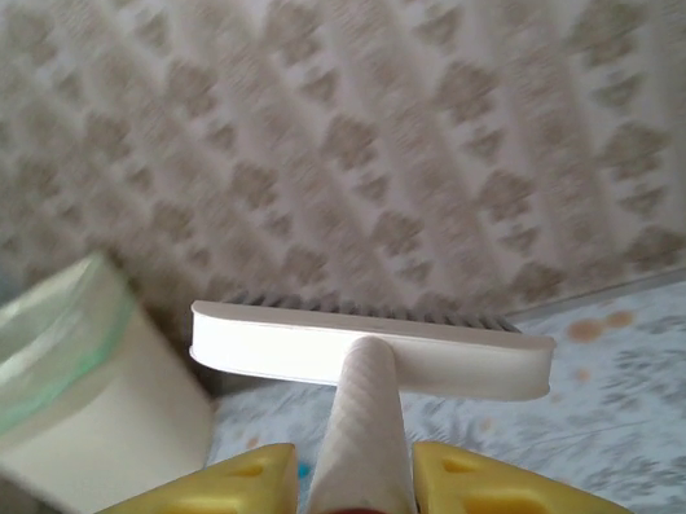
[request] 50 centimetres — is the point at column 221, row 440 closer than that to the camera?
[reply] no
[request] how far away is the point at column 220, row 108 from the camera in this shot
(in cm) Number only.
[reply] 60.5
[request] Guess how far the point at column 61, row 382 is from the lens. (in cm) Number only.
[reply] 56.8
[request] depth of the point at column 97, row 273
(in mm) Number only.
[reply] 665
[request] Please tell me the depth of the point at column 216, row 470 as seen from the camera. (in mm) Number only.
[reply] 78
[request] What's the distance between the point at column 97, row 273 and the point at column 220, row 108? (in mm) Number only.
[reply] 274
